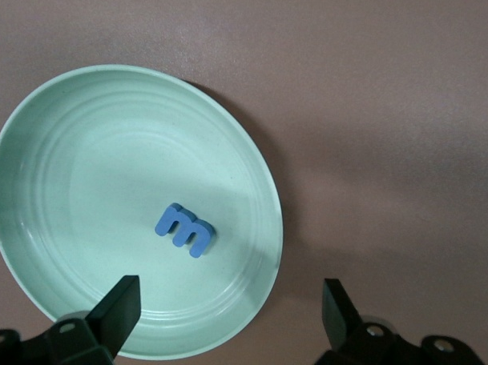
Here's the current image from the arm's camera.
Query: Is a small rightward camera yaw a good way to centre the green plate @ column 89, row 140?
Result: No
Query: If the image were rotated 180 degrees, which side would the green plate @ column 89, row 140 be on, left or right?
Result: Right
